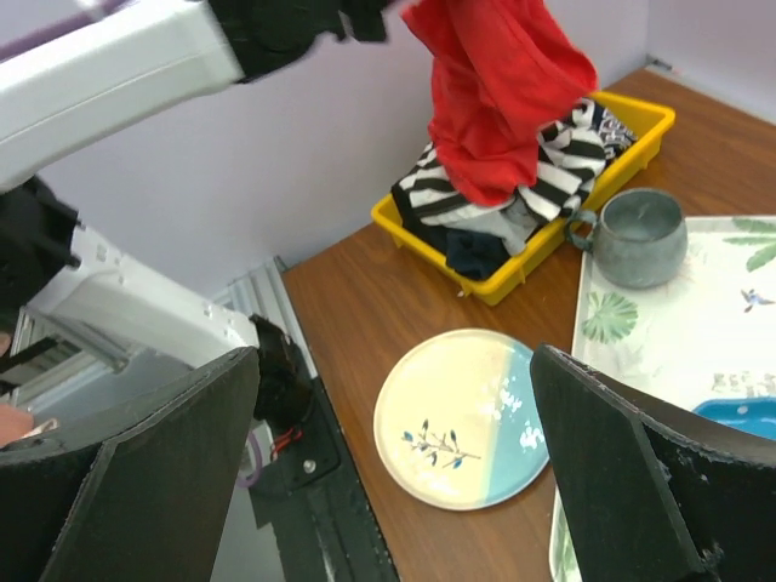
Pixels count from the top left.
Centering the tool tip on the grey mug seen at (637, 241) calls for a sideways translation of 250 millimetres to the right.
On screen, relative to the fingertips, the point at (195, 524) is lower.
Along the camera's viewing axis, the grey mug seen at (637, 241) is 493 millimetres out.
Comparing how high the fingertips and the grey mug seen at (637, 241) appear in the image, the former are lower.
